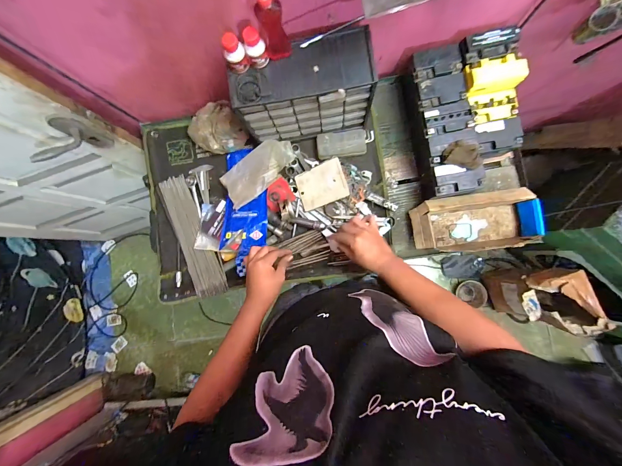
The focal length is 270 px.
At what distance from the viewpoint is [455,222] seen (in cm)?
69.2

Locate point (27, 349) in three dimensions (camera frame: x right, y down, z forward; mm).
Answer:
(-1346, 554, 1261)

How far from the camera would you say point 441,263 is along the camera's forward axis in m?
1.374

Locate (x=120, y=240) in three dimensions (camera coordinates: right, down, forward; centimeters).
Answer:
(-105.9, 3.9, 147.7)

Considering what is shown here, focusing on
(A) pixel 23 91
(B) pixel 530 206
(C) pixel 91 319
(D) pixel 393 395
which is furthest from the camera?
(C) pixel 91 319

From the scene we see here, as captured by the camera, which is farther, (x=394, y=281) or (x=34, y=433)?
(x=34, y=433)

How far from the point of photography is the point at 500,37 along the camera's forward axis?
0.584 metres

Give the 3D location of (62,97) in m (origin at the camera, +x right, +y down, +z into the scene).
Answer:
(-0.520, -0.284, 0.555)

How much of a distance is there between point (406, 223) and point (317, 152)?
1.012ft

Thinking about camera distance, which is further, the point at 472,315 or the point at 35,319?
the point at 35,319

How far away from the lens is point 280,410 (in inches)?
9.86

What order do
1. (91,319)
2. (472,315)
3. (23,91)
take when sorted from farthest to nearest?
(91,319)
(23,91)
(472,315)

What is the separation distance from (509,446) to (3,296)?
72.87 inches

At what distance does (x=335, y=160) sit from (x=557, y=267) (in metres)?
1.242

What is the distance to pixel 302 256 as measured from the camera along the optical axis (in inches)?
27.50

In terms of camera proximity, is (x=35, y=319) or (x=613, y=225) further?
(x=35, y=319)

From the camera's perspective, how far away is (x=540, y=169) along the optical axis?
121.4 centimetres

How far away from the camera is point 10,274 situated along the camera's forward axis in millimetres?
1232

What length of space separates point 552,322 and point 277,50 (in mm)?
1253

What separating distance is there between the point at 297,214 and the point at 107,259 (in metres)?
1.454

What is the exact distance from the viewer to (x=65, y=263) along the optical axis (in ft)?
4.681

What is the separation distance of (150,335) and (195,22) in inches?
60.12

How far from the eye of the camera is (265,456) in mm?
214
